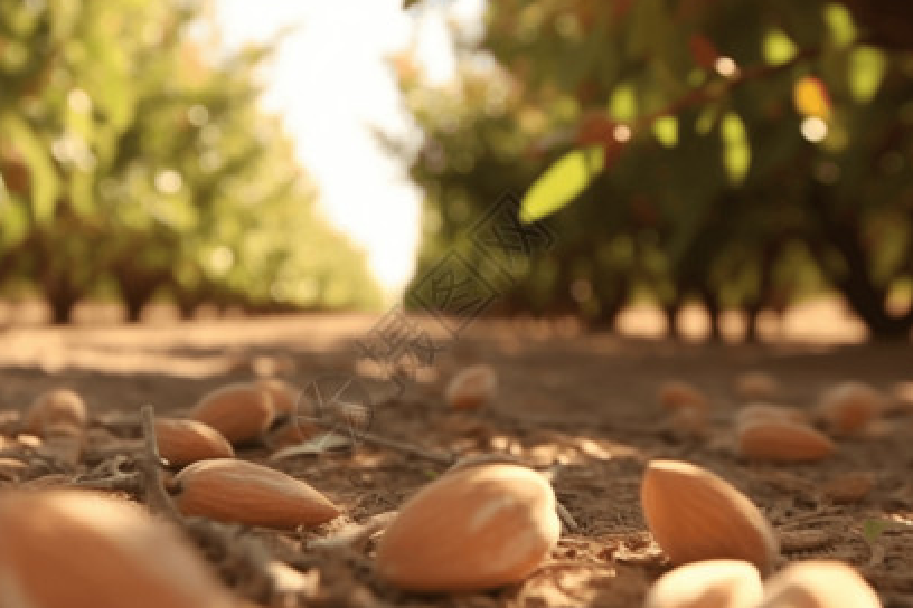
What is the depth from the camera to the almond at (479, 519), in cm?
16.8
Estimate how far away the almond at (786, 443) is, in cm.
29.3
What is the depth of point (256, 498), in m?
0.189
